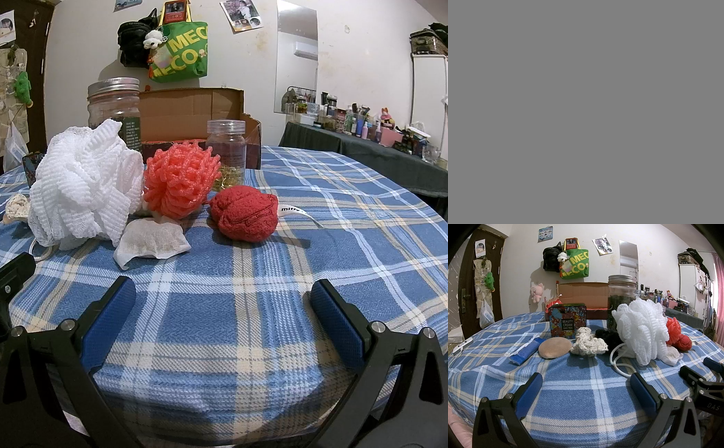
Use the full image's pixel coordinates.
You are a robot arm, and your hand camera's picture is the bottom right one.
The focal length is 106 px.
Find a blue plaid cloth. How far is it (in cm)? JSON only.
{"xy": [586, 389], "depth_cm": 9.9}
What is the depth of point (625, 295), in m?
0.168
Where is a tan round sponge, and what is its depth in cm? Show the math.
Position in the image: (555, 347)
Edges: (538, 352), (571, 342)
Size in the image = √((571 − 538)² + (352 − 342)²) = 34 px
Real size ≈ 5.4 cm
Depth = focal length × real size / size in the image = 106 × 5.4 / 34 = 16.8 cm
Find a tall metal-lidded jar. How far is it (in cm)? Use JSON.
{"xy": [621, 298], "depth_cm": 17.1}
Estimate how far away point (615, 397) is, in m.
0.089
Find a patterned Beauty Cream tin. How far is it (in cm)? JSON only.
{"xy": [567, 320], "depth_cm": 18.5}
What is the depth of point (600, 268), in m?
1.103
